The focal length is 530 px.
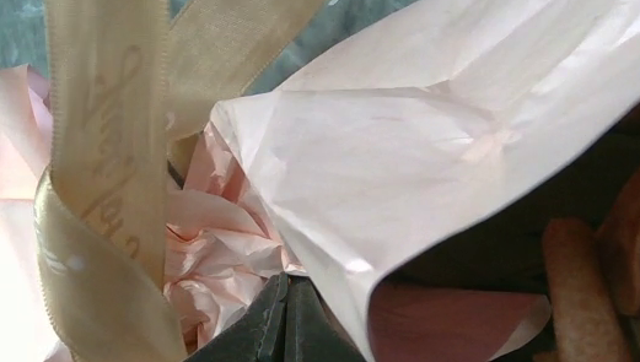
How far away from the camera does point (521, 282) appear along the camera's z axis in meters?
0.111

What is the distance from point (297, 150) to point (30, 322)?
0.441 ft

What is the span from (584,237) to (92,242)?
0.325 feet

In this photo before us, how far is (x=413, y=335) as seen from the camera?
0.354ft

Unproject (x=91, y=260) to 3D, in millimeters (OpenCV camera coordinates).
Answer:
(-51, 18, 117)

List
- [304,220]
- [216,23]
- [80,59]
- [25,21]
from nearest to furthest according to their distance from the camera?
[304,220] < [80,59] < [216,23] < [25,21]

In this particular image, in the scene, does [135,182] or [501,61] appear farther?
[135,182]

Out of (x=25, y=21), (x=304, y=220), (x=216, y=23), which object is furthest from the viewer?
(x=25, y=21)

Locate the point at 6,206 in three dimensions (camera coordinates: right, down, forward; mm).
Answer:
(-112, 9, 187)

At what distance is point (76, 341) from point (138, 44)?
0.233 feet

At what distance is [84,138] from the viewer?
0.111 metres

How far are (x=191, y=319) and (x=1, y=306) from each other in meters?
0.081

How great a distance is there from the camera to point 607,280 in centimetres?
8.8

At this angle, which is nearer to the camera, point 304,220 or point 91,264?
point 304,220

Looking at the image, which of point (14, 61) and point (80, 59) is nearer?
point (80, 59)

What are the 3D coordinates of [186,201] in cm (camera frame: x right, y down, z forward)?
(-3.6, 0.6, 14.4)

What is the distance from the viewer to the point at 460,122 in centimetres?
7.5

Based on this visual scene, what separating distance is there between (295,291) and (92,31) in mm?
70

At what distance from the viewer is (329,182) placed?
0.080 m

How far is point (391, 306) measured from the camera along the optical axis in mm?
113

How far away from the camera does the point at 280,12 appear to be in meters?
0.149

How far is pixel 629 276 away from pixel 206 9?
11.5 cm

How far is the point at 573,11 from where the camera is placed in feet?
0.252
